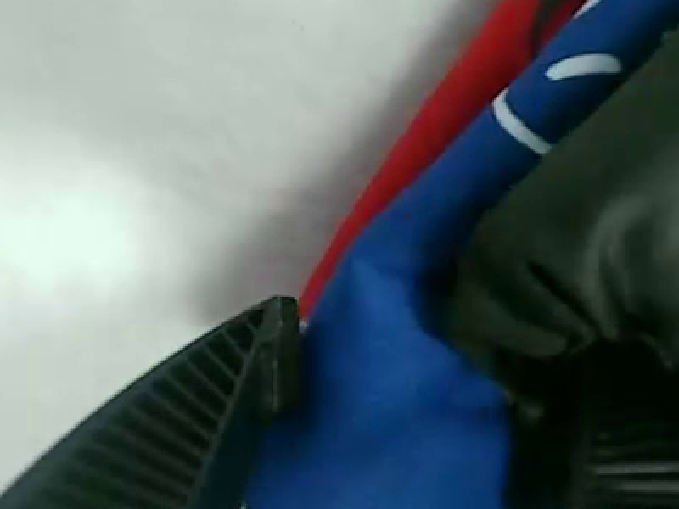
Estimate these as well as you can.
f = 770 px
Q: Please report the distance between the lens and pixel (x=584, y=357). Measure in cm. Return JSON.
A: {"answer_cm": 10.6}
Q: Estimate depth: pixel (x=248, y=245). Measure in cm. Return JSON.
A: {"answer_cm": 15.0}
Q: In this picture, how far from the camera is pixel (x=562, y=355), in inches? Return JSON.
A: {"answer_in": 4.2}
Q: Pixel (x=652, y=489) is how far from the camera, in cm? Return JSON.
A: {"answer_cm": 8.8}
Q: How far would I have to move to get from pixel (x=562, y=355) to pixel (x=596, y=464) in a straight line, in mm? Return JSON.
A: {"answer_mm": 19}
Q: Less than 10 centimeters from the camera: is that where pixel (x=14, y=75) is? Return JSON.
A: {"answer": false}
